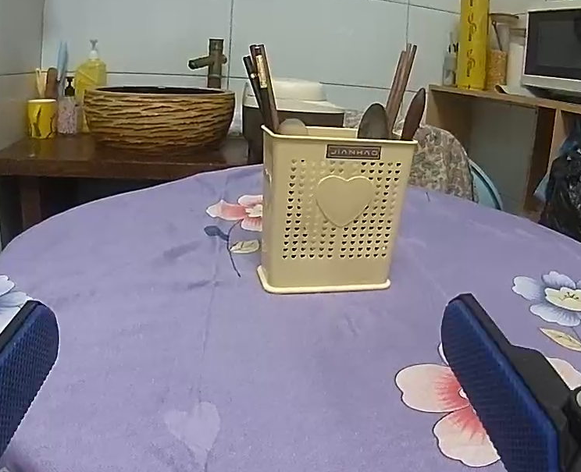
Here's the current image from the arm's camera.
**Is distance camera to the surface at (491, 157) smaller than 400 cm? Write 1 for yes and 0 for no.**
1

**Say how far the surface at (26, 55) is from the surface at (312, 406).**
124.7 cm.

**Could you estimate how far the surface at (312, 406) is from the camera?**
31.2 cm.

**farther from camera: the surface at (574, 368) than the surface at (354, 185)? Write 1 for yes and 0 for no.**
0

**Guess how far the surface at (26, 55) is from the lens.**
111.3 cm.

**How much distance lies between the surface at (491, 157) and the surface at (69, 344), point to point?**
151.1 cm.

**Measure the surface at (354, 185) to the surface at (422, 62), straight line.**
127.8 cm.

